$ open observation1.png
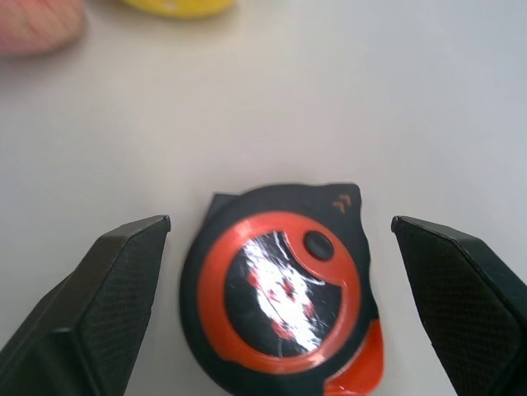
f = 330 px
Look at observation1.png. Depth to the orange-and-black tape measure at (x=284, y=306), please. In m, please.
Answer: 0.088
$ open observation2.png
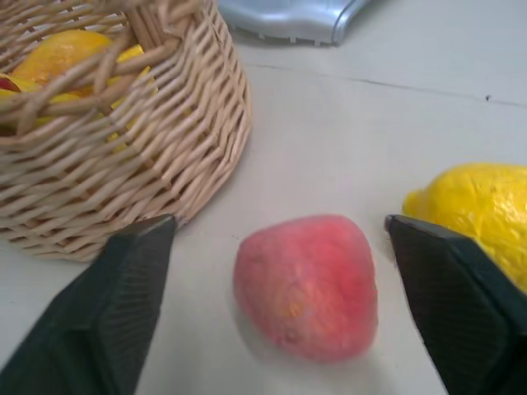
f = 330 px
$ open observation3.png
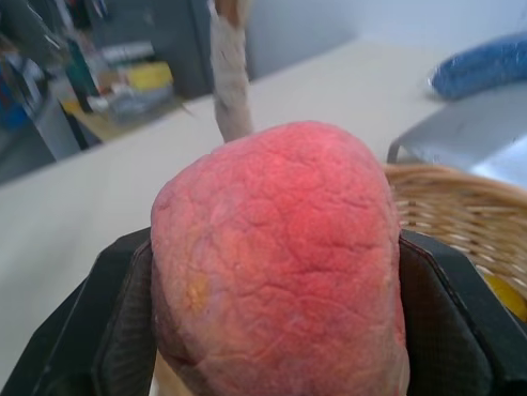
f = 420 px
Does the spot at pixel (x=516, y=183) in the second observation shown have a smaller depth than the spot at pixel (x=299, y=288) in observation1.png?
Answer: no
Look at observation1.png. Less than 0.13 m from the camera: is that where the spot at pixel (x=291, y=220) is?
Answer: yes
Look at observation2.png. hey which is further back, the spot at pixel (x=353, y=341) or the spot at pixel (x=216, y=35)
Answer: spot at pixel (x=216, y=35)
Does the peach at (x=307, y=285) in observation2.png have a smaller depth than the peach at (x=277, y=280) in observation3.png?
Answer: no
